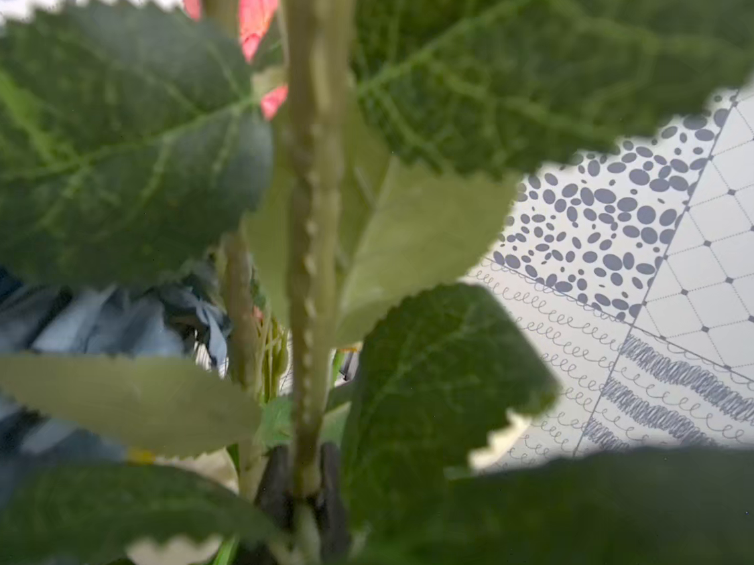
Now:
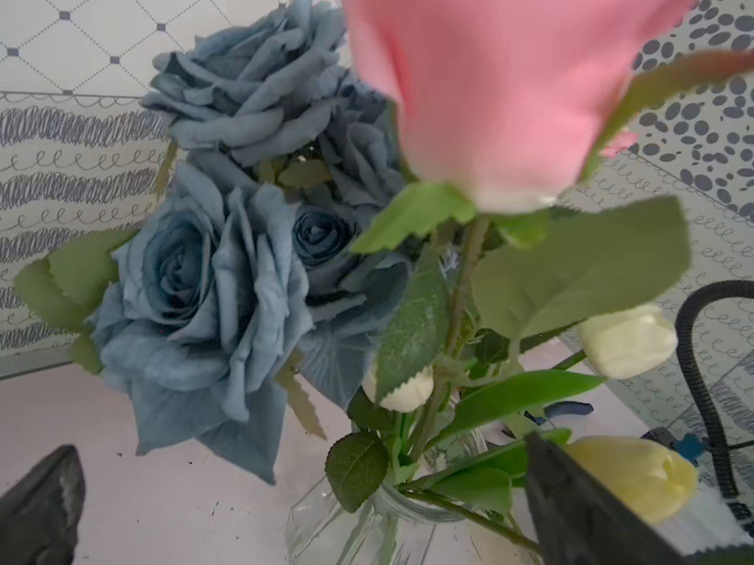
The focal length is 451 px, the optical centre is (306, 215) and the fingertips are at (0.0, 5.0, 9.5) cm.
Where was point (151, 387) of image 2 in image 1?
out of view
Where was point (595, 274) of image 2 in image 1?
[395, 184]
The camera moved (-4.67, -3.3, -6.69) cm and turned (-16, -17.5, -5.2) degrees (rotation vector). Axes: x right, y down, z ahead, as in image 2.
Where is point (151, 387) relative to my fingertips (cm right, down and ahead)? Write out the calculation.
Same point in image 1: out of view, so can't triangulate
Depth by eye ≈ 13.0 cm
Right of the camera ≈ -4.5 cm
Down from the camera ≈ 4.7 cm
Offset = (right, down, depth) - fingertips = (-4.5, 4.7, 13.0) - (0.0, 5.0, 9.5) = (-4.5, -0.3, 3.5) cm
If I closed now, would that point be between the fingertips? no
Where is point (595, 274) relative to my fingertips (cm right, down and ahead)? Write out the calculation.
Same point in image 1: (395, 184)
Lens distortion: small
Without the rotation = (395, 184) rotated by (16, 17.5, 5.2) degrees = (574, 55)
Disparity in y = 55 - 274 = -219 px
Pixels from centre = 55 - 215 = -160 px
Depth = (focal length × move down - pixels from centre × move ahead) / disparity = (451 × (-3.3) - (-160) × (-6.69)) / (-219) = (-1488.3 - 1070.4) / (-219) = -2558.7 / (-219) = 11.7 cm
Right of the camera = (x - centre x) × depth / focal length = (595 - 306) × 11.7 / 451 = 7.5 cm
Down from the camera = (y - centre y) × depth / focal length = (274 - 215) × 11.7 / 451 = 1.5 cm
Offset = (right, down, depth) - fingertips = (7.5, 1.5, 11.7) - (0.0, 5.0, 9.5) = (7.5, -3.5, 2.2) cm
If I closed now, would that point be between the fingertips? no
